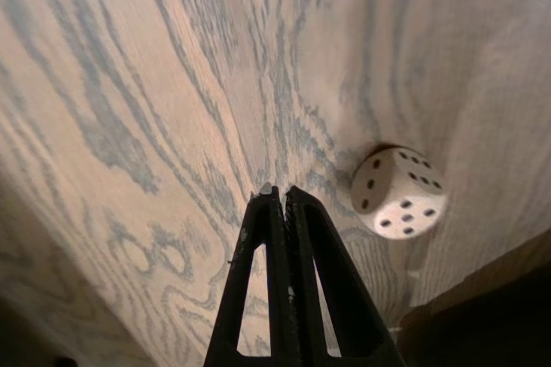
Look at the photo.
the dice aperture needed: 0.06 m
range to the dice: 0.32 m
